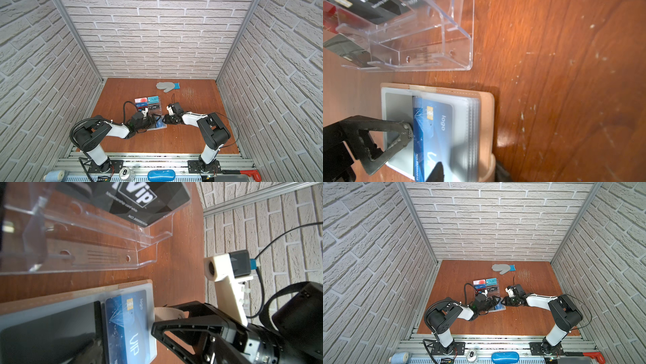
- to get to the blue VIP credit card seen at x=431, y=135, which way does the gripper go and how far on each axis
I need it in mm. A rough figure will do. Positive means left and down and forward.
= +31, -8, +25
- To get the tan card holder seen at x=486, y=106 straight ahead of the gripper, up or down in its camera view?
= up
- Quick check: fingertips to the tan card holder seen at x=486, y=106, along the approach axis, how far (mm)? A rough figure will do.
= 18
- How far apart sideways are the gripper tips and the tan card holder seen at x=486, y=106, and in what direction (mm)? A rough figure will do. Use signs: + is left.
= -15
